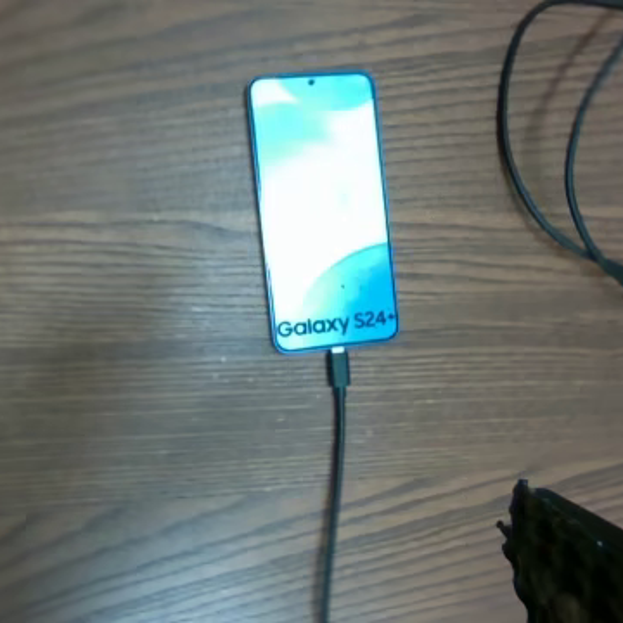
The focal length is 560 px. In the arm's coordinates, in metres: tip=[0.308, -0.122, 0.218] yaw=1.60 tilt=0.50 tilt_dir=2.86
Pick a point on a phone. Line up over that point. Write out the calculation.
Phone: at (310, 109)
Spot straight below the gripper: (179, 377)
Error right in the picture ≈ 0.073 m
Error up in the picture ≈ 0.154 m
Picture right, in the arm's axes = (cos(yaw), sin(yaw)) = (cos(1.60), sin(1.60)) = (-0.029, 1.000)
Picture up, in the arm's axes = (-sin(yaw), cos(yaw)) = (-1.000, -0.029)
Move = error right × picture right + error up × picture up = 0.073 × (-0.029, 1.000) + 0.154 × (-1.000, -0.029) = (-0.156, 0.069) m
Target = tip + move = (0.308, -0.122) + (-0.156, 0.069) = (0.152, -0.053) m
Distance to move = √((-0.156)² + 0.069²) = 0.171 m
Lined up already (within 0.02 m)? 0.171 ≥ 0.02, so no
